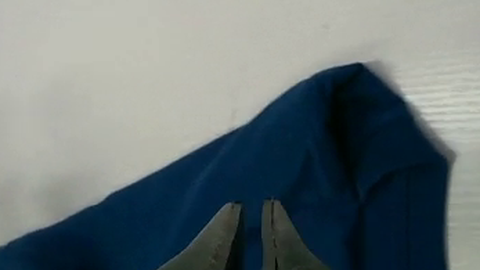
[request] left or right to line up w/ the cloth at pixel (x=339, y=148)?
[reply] Right.
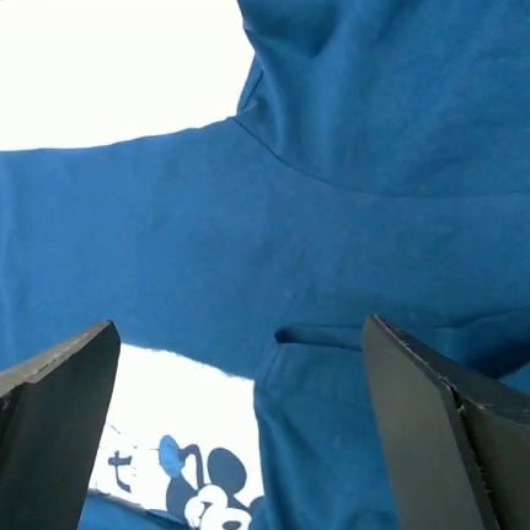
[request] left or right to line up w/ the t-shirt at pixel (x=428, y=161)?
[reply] Right.
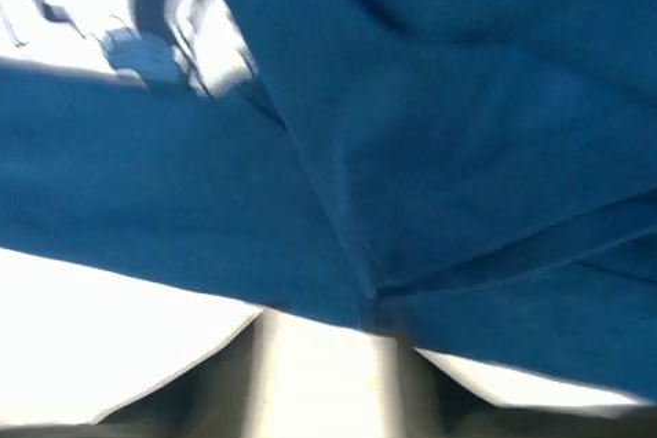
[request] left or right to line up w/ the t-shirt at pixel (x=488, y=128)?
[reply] Right.
